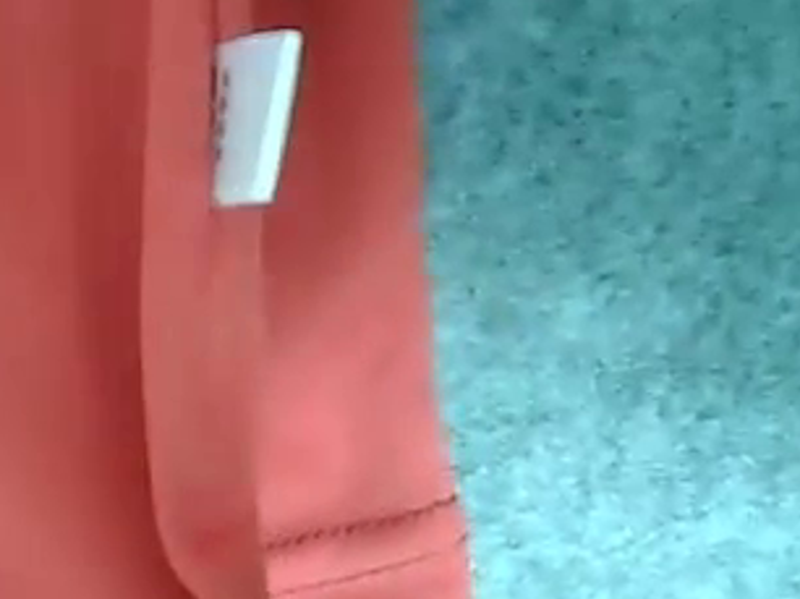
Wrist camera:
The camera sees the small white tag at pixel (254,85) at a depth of 120 mm.
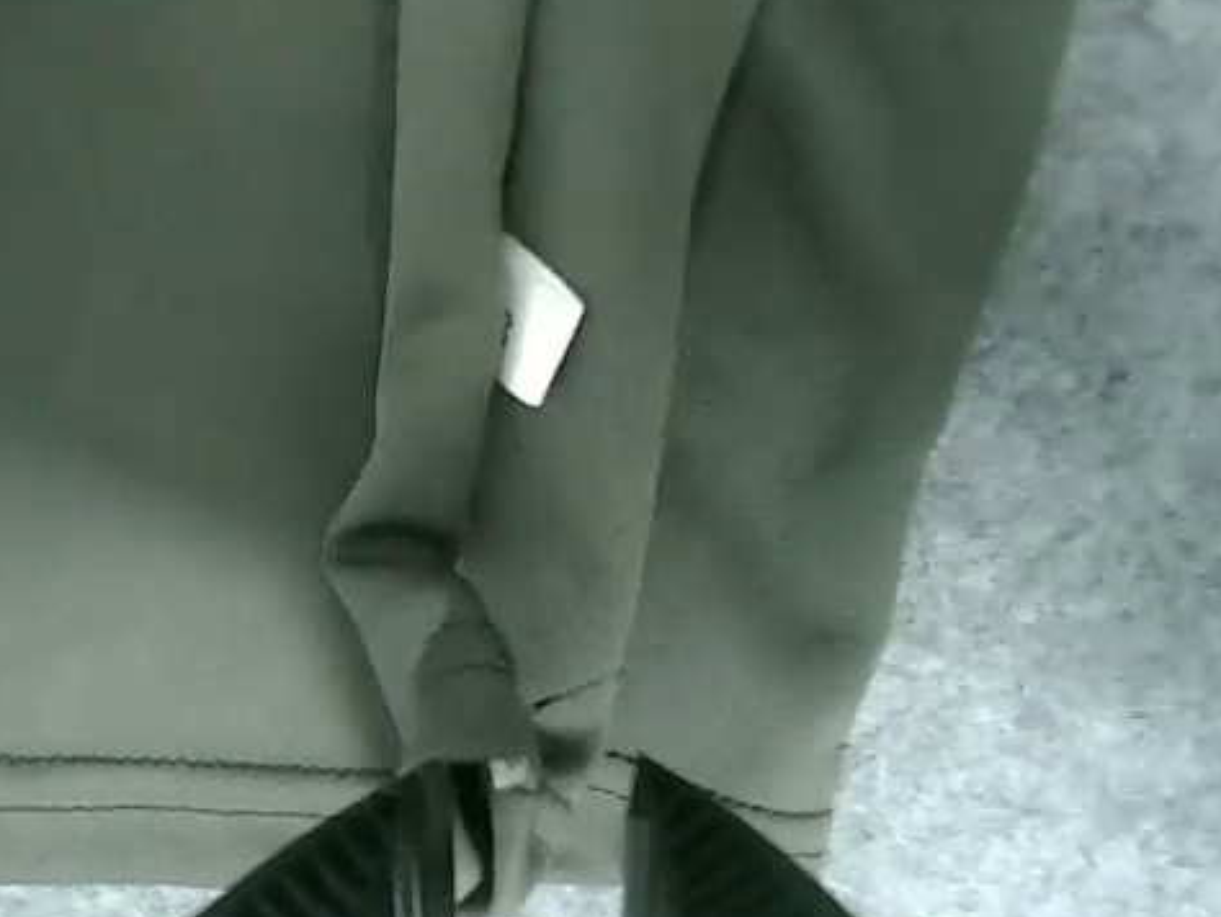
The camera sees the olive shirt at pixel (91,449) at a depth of 146 mm.
